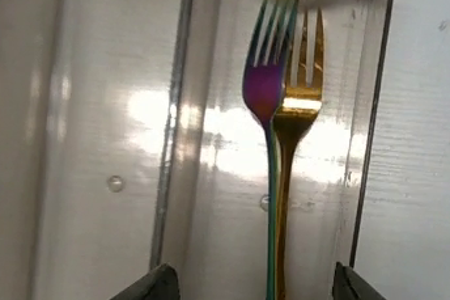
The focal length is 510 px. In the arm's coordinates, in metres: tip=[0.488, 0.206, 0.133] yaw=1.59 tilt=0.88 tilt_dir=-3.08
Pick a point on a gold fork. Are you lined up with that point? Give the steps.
Gold fork: pixel (298, 135)
Where the gripper would land if lowered vertically: (273, 253)
Gap right in the picture: about 0.012 m
Gap up in the picture: about 0.057 m
Picture right, in the arm's axes = (cos(yaw), sin(yaw)) = (cos(1.59), sin(1.59)) = (-0.019, 1.000)
Picture up, in the arm's axes = (-sin(yaw), cos(yaw)) = (-1.000, -0.019)
Move = gap right * picture right + gap up * picture up = 0.012 * (-0.019, 1.000) + 0.057 * (-1.000, -0.019) = (-0.057, 0.011) m
Goal = tip + move = (0.488, 0.206) + (-0.057, 0.011) = (0.431, 0.217) m
Length of the move = sqrt((-0.057)^2 + 0.011^2) = 0.058 m
Lined up (within 0.02 m)? 0.058 >= 0.02, so no
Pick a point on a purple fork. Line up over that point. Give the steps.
Purple fork: pixel (274, 225)
Where the gripper would land if lowered vertically: (273, 253)
Gap right in the picture: about 0.000 m
Gap up in the picture: about 0.014 m
Picture right, in the arm's axes = (cos(yaw), sin(yaw)) = (cos(1.59), sin(1.59)) = (-0.019, 1.000)
Picture up, in the arm's axes = (-sin(yaw), cos(yaw)) = (-1.000, -0.019)
Move = gap right * picture right + gap up * picture up = 0.000 * (-0.019, 1.000) + 0.014 * (-1.000, -0.019) = (-0.014, 0.000) m
Goal = tip + move = (0.488, 0.206) + (-0.014, 0.000) = (0.474, 0.206) m
Length of the move = sqrt((-0.014)^2 + 0.000^2) = 0.014 m
Lined up already (within 0.02 m)? 0.014 < 0.02, so yes
